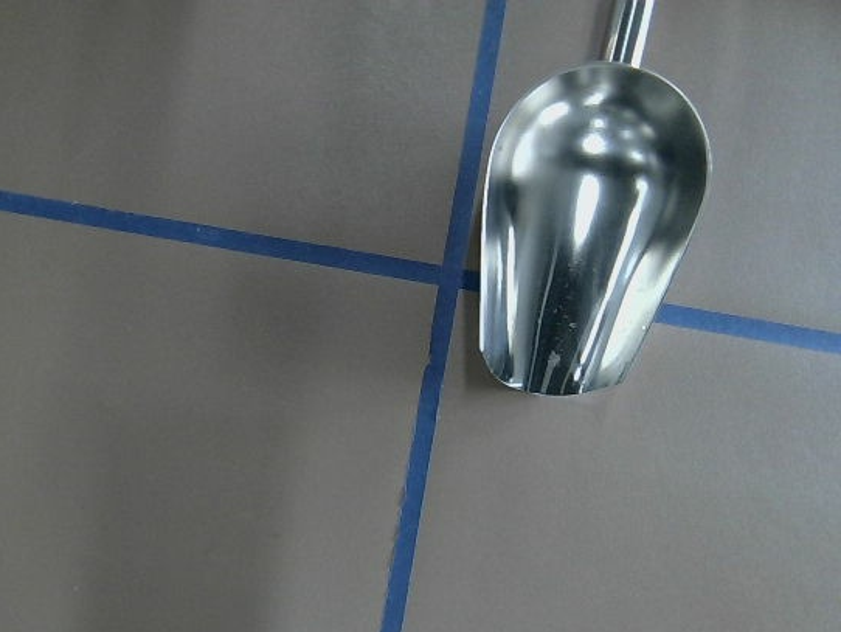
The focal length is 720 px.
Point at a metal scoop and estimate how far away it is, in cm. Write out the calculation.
Position in the image: (598, 174)
Endpoints: (486, 182), (698, 210)
Apparent size = sqrt((698 - 486)^2 + (210 - 182)^2) = 214 px
Real size: about 9.6 cm
Depth = focal length * real size / apparent size = 720 * 9.6 / 214 = 32.3 cm
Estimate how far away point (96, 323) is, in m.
0.351
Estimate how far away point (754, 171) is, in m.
0.359
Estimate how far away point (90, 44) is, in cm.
35.9
